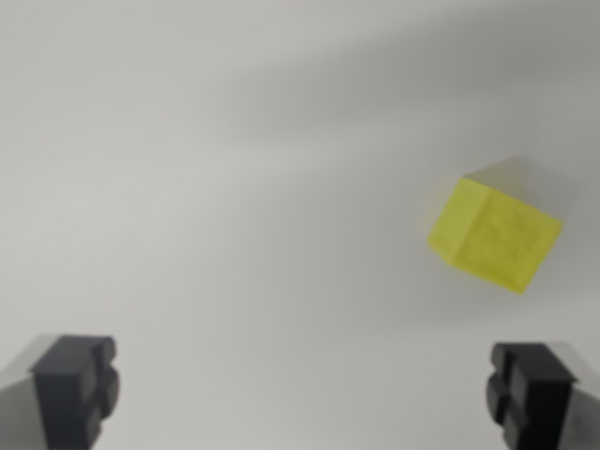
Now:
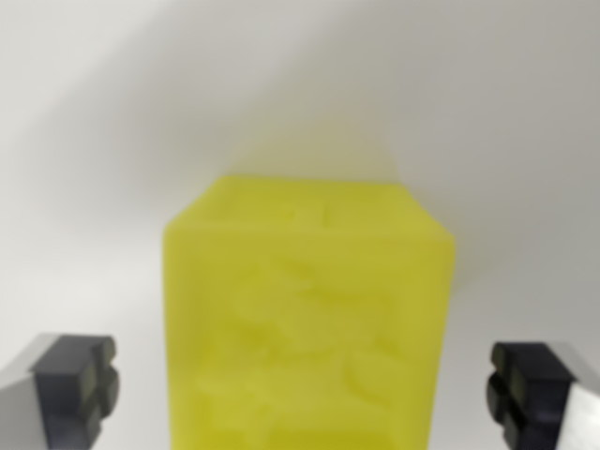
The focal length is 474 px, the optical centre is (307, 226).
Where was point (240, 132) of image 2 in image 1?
[477, 159]
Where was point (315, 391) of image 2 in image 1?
[501, 249]
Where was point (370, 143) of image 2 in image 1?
[520, 182]
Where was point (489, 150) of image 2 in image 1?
[559, 201]
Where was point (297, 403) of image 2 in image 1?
[494, 251]
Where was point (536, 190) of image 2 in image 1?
[568, 223]
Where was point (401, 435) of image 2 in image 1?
[518, 273]
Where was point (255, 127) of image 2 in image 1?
[483, 159]
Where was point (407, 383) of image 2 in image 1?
[529, 256]
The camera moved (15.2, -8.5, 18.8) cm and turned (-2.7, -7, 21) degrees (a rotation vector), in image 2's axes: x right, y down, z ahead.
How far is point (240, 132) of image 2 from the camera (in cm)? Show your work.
Same point in image 1: (477, 159)
Lens distortion: small
Corrected for the turn = (477, 159) rotated by (2.7, 7, -21) degrees = (504, 62)
Disparity in x = 504 - 240 = 264 px
Pixels from centre = 504 - 307 = 197 px
Depth = (focal length * move right - pixels from centre * move ahead) / disparity = (474 * 15.2 - 197 * 18.8) / 264 = (7204.8 - 3703.6) / 264 = 3501.2 / 264 = 13.3 cm
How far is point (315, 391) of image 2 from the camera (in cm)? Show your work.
Same point in image 1: (501, 249)
Lens distortion: small
Corrected for the turn = (501, 249) rotated by (2.7, 7, -21) degrees = (563, 141)
Disparity in y = 141 - 391 = -250 px
Pixels from centre = 141 - 226 = -85 px
Depth = (focal length * move down - pixels from centre * move ahead) / disparity = (474 * (-8.5) - (-85) * 18.8) / (-250) = (-4029 - (-1598)) / (-250) = -2431 / (-250) = 9.7 cm
